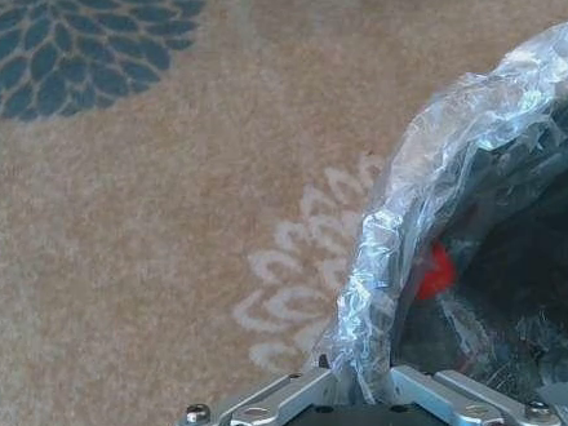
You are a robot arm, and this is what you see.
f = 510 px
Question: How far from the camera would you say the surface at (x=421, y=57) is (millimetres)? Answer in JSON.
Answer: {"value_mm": 690}

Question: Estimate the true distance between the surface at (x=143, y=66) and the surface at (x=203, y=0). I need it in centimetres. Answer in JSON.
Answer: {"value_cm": 13.4}

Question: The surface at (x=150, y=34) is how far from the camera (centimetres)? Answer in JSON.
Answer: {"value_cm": 67.1}

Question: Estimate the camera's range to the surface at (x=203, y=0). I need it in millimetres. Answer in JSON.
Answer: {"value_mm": 703}

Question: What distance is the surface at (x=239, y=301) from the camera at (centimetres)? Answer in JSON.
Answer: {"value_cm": 52.0}

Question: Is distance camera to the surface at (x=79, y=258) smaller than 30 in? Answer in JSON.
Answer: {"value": true}

